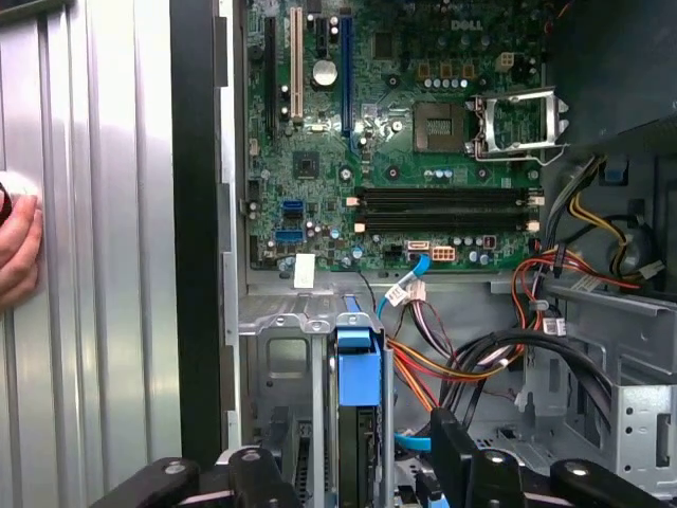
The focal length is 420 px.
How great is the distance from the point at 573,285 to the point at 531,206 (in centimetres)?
7.2

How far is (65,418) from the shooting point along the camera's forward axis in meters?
0.37

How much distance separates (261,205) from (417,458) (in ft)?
0.76

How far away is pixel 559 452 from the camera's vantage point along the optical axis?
0.33 meters

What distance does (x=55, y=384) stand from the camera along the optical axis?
1.196 feet

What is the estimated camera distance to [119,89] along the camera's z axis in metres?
0.35

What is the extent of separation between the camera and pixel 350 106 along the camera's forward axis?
1.107 ft

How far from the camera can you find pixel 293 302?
11.41 inches

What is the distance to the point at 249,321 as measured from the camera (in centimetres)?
22.2

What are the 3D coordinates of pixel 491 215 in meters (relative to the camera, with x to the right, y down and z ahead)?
(0.126, -0.037, 0.344)

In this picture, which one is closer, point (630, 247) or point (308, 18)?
point (308, 18)

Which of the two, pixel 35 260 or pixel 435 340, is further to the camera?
pixel 35 260

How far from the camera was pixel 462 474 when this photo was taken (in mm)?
110

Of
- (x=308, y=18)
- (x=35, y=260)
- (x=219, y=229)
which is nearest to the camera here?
(x=219, y=229)

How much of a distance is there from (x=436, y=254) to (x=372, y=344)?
143mm

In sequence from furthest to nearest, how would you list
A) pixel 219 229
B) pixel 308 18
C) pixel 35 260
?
pixel 35 260
pixel 308 18
pixel 219 229

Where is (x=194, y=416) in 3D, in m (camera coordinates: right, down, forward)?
(-0.067, 0.073, 0.192)

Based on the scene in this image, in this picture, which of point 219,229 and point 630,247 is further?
point 630,247

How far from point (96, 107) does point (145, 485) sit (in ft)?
1.17

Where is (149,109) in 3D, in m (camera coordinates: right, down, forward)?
(-0.161, -0.128, 0.355)

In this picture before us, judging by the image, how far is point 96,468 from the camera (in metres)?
0.37

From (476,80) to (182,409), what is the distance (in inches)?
12.72

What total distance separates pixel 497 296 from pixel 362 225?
140 mm
